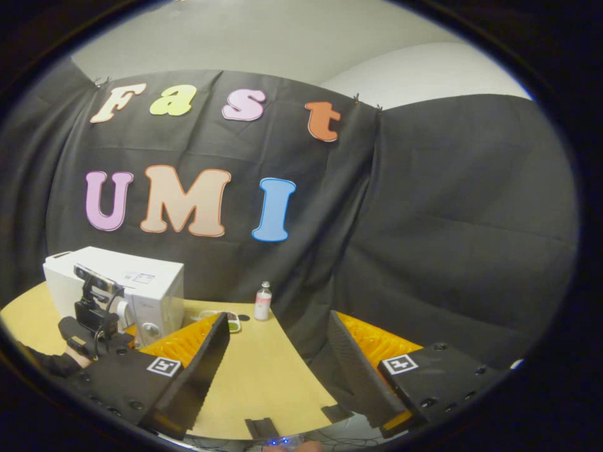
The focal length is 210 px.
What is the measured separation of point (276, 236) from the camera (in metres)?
0.887

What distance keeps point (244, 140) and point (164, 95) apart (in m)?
0.517

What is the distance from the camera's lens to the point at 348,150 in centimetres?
96.8

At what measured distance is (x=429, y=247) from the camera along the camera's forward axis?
0.648 m

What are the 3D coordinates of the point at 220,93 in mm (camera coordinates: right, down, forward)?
(-364, -729, 709)

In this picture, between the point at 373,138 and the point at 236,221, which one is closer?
the point at 236,221

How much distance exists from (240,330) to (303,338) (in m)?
0.532

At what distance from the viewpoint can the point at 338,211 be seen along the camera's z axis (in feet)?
3.267

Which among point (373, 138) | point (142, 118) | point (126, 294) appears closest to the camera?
point (126, 294)

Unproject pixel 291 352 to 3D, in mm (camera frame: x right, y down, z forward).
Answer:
(-19, 489, 561)

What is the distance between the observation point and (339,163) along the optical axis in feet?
3.156

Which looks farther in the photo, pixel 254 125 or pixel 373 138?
pixel 373 138

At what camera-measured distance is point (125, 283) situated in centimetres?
33.9

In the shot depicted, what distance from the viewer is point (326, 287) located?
105.4 cm

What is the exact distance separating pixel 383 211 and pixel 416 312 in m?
0.525

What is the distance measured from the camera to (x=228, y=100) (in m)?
0.727

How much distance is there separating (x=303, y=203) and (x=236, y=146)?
42.2cm

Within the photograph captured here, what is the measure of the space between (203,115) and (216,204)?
1.567 ft

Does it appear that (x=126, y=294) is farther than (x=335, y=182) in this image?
No

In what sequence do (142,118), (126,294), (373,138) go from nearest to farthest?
(126,294)
(142,118)
(373,138)

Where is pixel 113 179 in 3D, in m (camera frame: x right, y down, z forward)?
(-0.786, -0.234, 0.549)

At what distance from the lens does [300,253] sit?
935mm

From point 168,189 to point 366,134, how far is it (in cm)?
104.8
